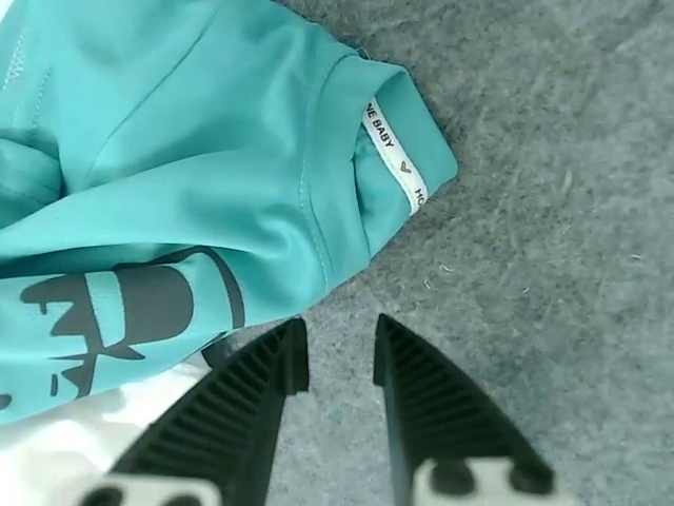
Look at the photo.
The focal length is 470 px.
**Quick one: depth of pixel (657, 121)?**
Roughly 19.7 centimetres.

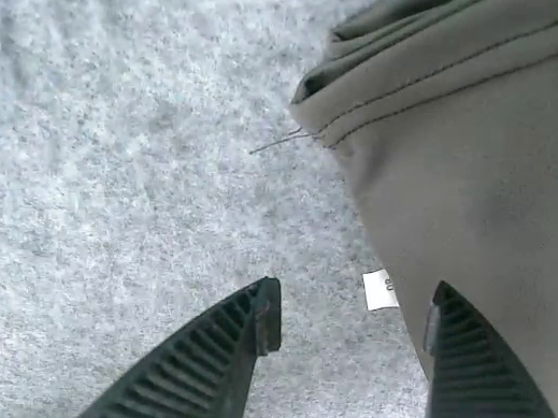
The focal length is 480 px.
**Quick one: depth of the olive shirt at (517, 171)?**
Roughly 12.9 centimetres.

